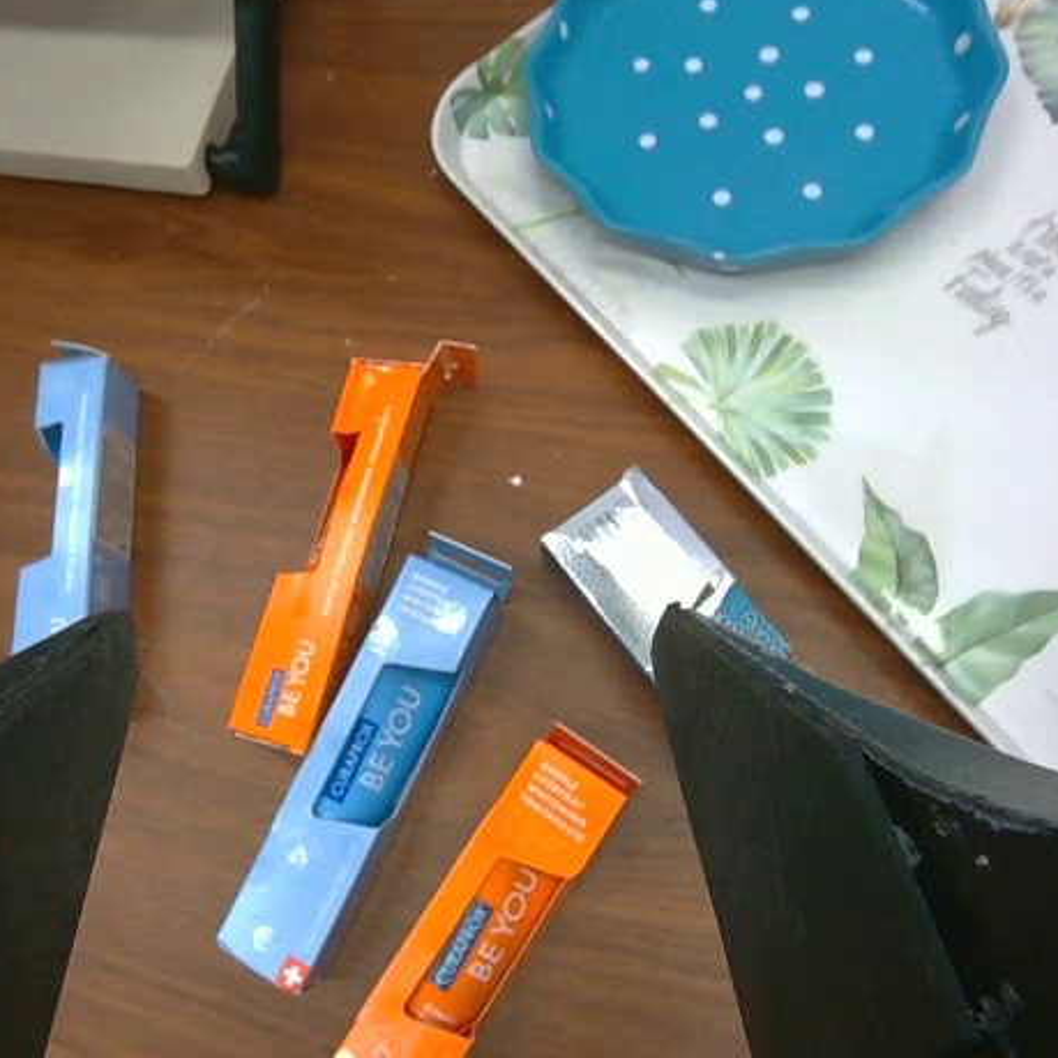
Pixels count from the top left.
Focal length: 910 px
> If this photo were mirrored left to right, would the part of the tray @ (907, 395) end up on the left half?
Yes
> Does dragging the blue carton @ (344, 805) leftward take it away from the middle of the image?
Yes
> If you cut the photo in half but wanted to keep the orange carton @ (319, 607), which half would you throw away, left or right?
Right
> Which direction of camera yaw, left or right, would bring the orange carton @ (319, 607) closer to the middle of the image?
Left
